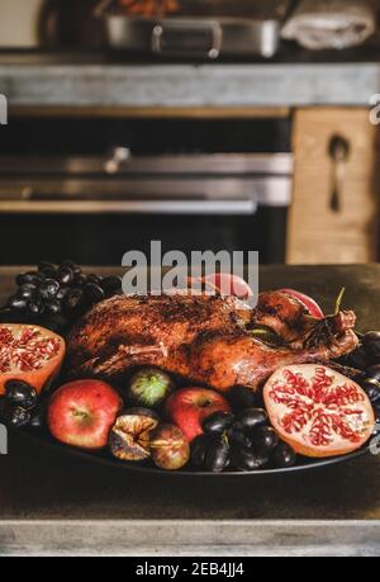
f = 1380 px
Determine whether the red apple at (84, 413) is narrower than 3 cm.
No
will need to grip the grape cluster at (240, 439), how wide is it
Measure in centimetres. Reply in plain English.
Measured across, the grape cluster at (240, 439) comes to 8.5 cm.
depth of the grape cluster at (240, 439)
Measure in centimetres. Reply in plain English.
From the viewpoint of this photo, the grape cluster at (240, 439) is 117.6 cm away.
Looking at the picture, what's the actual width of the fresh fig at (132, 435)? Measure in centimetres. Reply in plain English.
The span of the fresh fig at (132, 435) from edge to edge is 4.8 cm.
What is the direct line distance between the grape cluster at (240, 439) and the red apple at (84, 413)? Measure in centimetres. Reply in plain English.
The distance separating the grape cluster at (240, 439) and the red apple at (84, 413) is roughly 14.1 cm.
